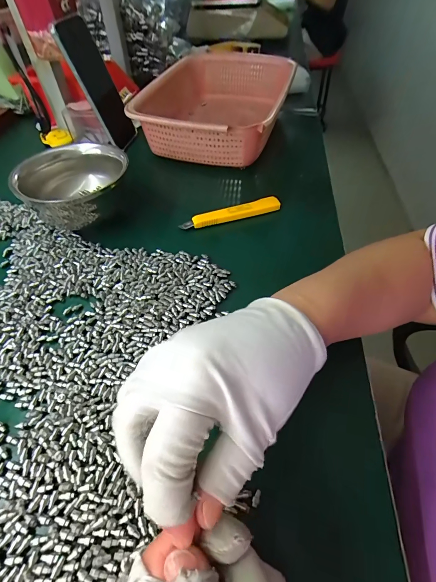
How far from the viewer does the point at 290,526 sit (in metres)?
0.266

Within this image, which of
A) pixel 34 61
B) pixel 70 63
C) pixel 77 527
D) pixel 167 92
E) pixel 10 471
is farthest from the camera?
pixel 167 92

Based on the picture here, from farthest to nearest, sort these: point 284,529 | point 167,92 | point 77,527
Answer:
point 167,92 → point 284,529 → point 77,527

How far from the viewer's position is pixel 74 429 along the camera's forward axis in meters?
0.215

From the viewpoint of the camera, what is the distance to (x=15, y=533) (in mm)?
178

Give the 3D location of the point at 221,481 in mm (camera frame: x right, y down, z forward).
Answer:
(2, 85, 132)

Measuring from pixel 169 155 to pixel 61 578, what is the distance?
1.528 feet

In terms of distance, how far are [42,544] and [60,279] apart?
21.7cm

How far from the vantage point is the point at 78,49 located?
396 mm

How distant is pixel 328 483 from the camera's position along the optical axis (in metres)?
0.284

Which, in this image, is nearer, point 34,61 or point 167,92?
point 34,61

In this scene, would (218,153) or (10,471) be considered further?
(218,153)

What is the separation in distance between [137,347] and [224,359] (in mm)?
141

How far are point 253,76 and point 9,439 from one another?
651 mm

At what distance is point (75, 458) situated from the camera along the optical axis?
20.3 centimetres

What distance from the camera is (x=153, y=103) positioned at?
2.195ft

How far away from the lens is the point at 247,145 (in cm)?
40.5

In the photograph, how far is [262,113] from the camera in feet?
1.969

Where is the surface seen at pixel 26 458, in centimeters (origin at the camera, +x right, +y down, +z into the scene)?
(-13.2, 11.6, 20.4)

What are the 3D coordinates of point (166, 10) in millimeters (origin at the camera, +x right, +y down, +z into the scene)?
(-195, -1062, 1116)

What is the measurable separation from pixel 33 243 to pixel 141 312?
17.3 cm

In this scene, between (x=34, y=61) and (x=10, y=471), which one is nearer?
(x=10, y=471)

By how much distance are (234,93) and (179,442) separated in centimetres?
65.0
